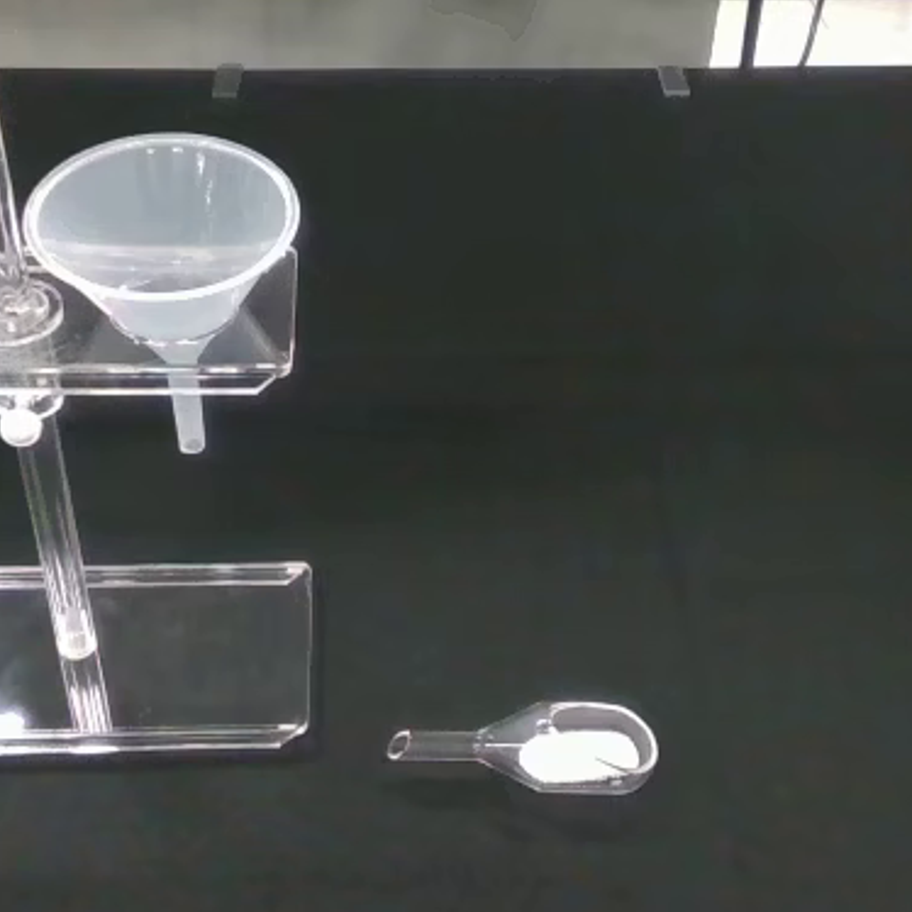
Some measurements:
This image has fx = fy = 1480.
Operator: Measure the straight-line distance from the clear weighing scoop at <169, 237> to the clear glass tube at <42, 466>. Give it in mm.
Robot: 101
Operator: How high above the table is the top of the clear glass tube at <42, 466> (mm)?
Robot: 129
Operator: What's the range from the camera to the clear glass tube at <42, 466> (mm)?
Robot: 557
